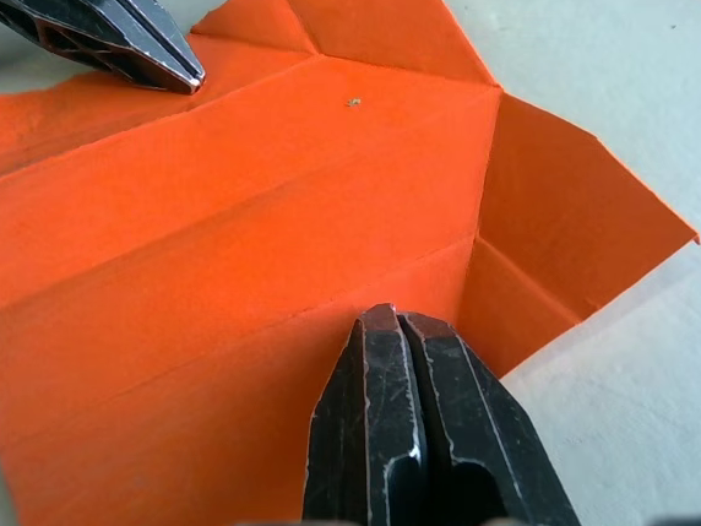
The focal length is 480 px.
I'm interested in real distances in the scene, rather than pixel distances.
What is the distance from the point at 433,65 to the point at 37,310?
11.8 centimetres

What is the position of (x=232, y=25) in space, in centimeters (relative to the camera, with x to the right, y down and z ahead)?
(-3.9, -7.9, 16.1)

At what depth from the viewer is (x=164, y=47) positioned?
0.143 m

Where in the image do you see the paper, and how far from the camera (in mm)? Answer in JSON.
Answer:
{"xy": [245, 195], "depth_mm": 120}

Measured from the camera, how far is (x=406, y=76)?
136 millimetres

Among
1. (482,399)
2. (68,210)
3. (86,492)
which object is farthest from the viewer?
(68,210)

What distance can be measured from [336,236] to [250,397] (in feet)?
0.133

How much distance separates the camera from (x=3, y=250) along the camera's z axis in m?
0.118

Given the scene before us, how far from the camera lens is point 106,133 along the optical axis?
13.9 cm

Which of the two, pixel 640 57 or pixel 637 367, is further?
pixel 640 57

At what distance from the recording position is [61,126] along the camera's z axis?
0.142m

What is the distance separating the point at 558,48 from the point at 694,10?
1.92 inches

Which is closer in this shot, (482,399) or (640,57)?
(482,399)

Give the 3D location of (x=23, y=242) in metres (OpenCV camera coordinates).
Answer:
(-0.079, -0.005, 0.118)

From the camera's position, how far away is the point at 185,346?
0.332ft

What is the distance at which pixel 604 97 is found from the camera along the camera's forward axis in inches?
5.31

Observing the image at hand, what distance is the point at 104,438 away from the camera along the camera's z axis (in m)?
0.093

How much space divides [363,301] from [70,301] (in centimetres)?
6.5
